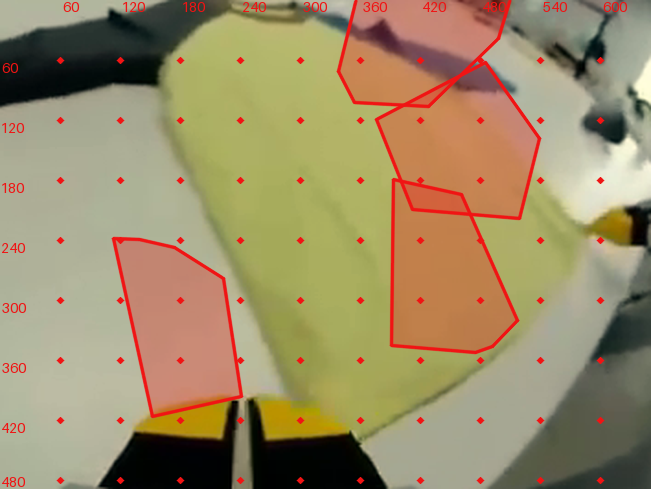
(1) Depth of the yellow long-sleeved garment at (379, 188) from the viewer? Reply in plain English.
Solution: The depth is 231 millimetres.
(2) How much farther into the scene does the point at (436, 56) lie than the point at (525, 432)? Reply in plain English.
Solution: Approximately 322 millimetres.
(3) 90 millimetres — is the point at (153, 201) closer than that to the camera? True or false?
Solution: False.
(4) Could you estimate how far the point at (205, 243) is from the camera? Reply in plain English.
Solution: Roughly 157 millimetres.
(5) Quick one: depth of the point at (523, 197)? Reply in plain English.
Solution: 335 millimetres or so.
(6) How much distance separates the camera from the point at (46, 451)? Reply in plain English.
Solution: About 84 millimetres.
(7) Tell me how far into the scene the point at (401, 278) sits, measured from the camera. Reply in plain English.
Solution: 194 millimetres.
